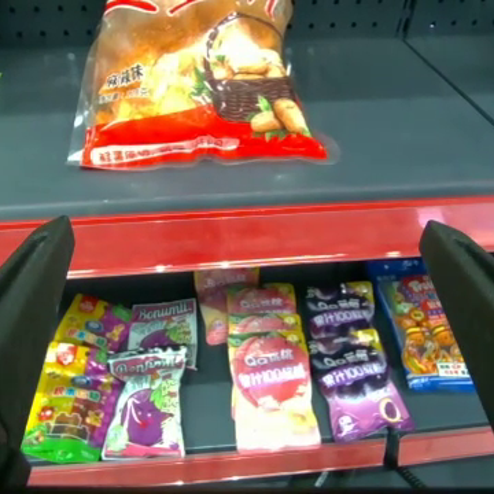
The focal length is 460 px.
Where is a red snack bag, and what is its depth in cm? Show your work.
Position in the image: (187, 98)
Edge pixels: (84, 85), (291, 85)
Apparent size = 291 - 84 = 207 px
Real size ≈ 15.1 cm
Depth = focal length * real size / apparent size = 460 * 15.1 / 207 = 33.6 cm
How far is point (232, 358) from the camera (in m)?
0.654
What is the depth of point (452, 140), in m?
0.361
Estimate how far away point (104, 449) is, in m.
0.590
